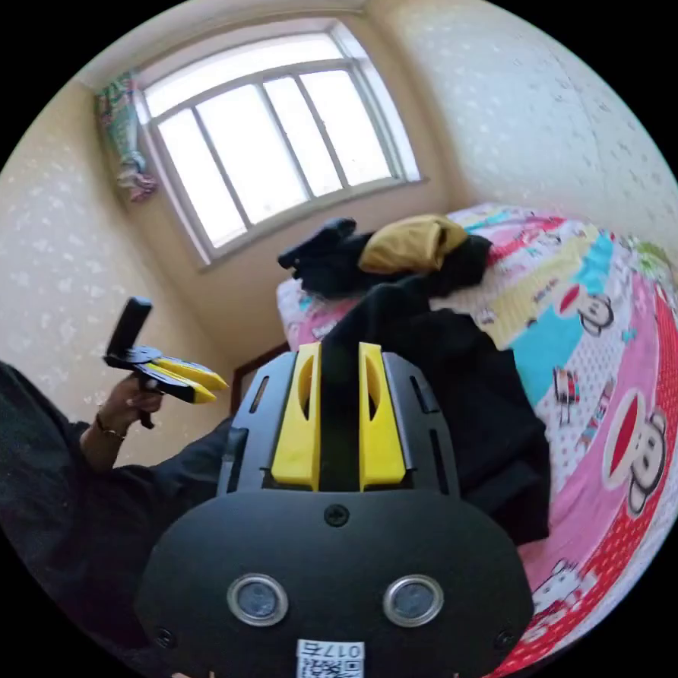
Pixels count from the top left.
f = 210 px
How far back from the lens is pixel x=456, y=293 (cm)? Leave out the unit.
49.4
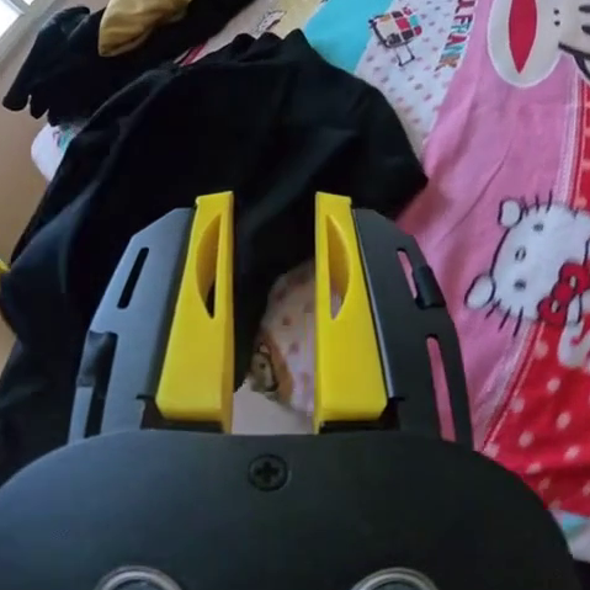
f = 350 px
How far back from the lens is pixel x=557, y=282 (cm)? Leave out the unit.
15.9
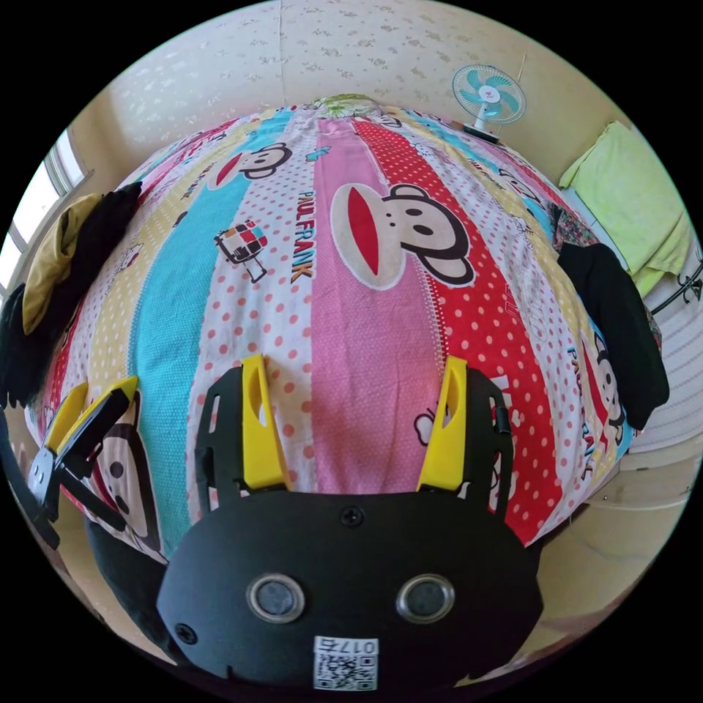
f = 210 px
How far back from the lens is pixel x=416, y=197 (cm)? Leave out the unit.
21.6
